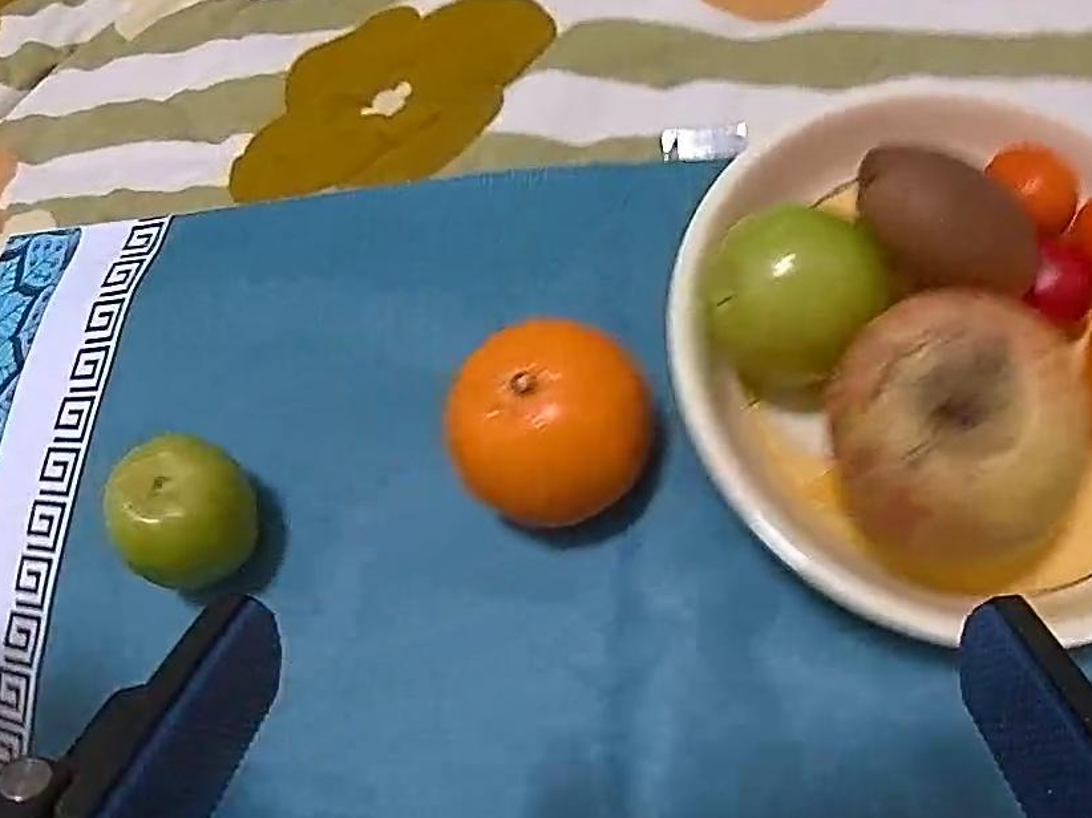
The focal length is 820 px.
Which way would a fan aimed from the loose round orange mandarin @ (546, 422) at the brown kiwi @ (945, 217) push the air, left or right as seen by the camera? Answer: right
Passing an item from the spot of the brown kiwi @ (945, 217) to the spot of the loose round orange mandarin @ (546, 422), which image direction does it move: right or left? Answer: left
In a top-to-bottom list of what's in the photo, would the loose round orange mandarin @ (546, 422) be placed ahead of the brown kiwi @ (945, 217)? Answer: no
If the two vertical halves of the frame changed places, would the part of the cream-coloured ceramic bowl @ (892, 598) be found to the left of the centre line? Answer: yes
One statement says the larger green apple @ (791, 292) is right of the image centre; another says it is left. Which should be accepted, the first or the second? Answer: the first
